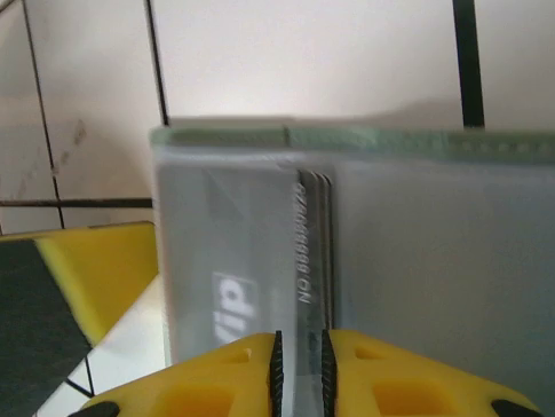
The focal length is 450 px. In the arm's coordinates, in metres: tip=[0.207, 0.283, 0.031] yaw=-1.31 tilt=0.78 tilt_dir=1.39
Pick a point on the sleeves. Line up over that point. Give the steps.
Sleeves: at (314, 218)
Where the gripper would land: (350, 326)
Error right in the picture: about -0.008 m
Error up in the picture: about 0.026 m
Picture right, in the arm's axes = (cos(yaw), sin(yaw)) = (cos(-1.31), sin(-1.31)) = (0.258, -0.966)
Picture up, in the arm's axes = (-sin(yaw), cos(yaw)) = (0.966, 0.258)
Move = error right * picture right + error up * picture up = -0.008 * (0.258, -0.966) + 0.026 * (0.966, 0.258) = (0.023, 0.014) m
Target = tip + move = (0.207, 0.283) + (0.023, 0.014) = (0.230, 0.297) m
Distance to move = sqrt(0.023^2 + 0.014^2) = 0.027 m
Lined up already (within 0.02 m)? 0.027 >= 0.02, so no
